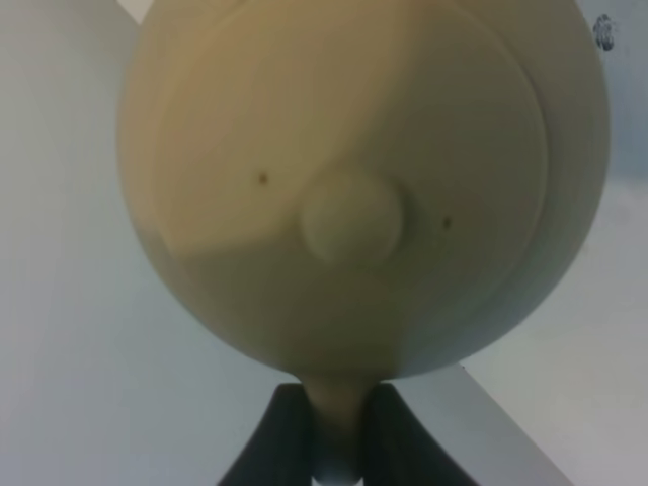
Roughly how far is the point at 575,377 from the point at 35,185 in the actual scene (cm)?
27.6 cm.
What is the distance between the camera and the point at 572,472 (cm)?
36.4 cm.
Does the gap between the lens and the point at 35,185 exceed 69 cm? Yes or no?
No.
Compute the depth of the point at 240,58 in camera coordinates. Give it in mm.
84 mm.
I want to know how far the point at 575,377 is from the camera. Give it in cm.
28.0 cm.
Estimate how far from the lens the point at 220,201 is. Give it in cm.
8.9 cm.
